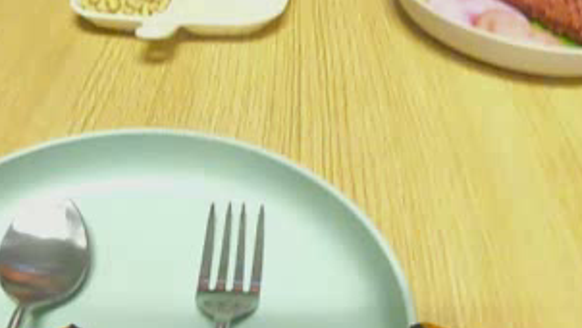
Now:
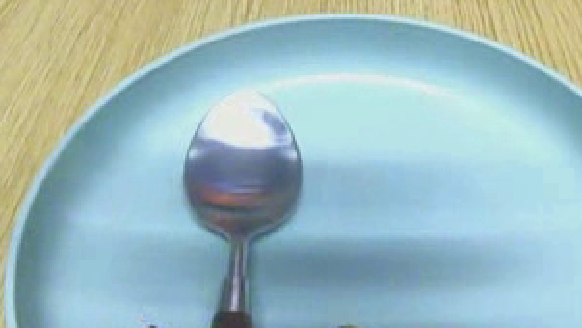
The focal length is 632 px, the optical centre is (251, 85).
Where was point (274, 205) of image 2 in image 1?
[58, 284]
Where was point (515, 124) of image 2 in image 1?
[283, 220]
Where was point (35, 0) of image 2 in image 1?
out of view
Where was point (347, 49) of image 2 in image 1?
[142, 157]
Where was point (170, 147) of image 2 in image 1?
out of view
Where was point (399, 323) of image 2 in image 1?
out of view
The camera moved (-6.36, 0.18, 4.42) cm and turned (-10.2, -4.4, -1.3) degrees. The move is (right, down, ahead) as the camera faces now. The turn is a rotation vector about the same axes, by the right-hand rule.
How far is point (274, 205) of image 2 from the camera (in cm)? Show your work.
Same point in image 1: (58, 284)
Lens distortion: too large to triangulate
Depth: about 19.3 cm
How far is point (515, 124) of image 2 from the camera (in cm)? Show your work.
Same point in image 1: (283, 220)
Lens distortion: too large to triangulate
Depth: about 21.4 cm
